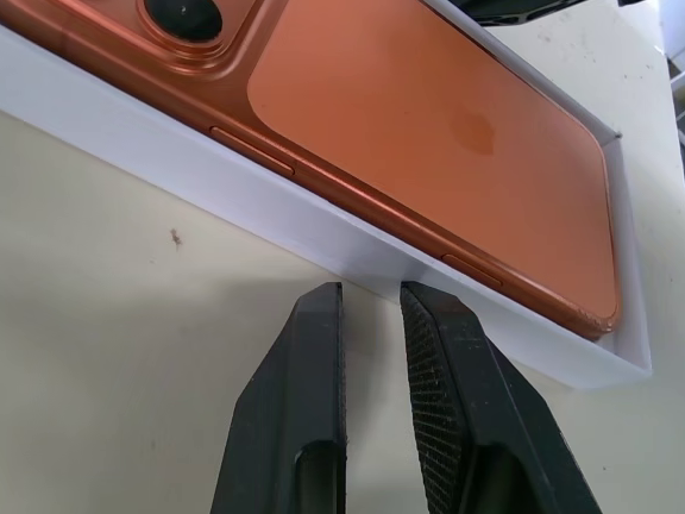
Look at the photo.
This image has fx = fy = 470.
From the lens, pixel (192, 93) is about eight centimetres away.
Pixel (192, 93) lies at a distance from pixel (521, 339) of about nine centimetres.
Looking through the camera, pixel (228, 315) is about nine centimetres away.
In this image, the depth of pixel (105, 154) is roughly nine centimetres.
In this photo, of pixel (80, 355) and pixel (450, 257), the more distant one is pixel (450, 257).
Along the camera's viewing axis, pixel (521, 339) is eleven centimetres out.
